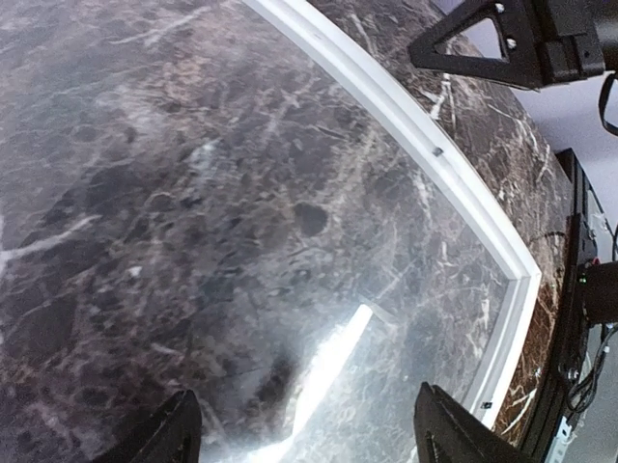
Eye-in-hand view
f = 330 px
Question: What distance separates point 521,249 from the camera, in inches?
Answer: 8.0

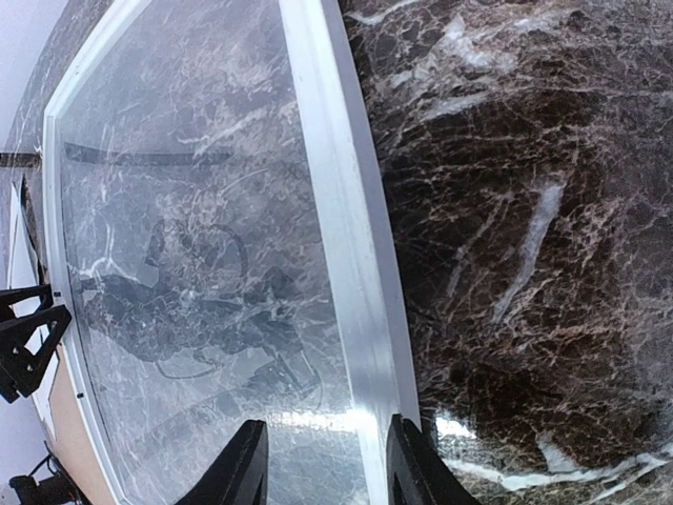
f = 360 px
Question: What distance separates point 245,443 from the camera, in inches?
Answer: 3.1

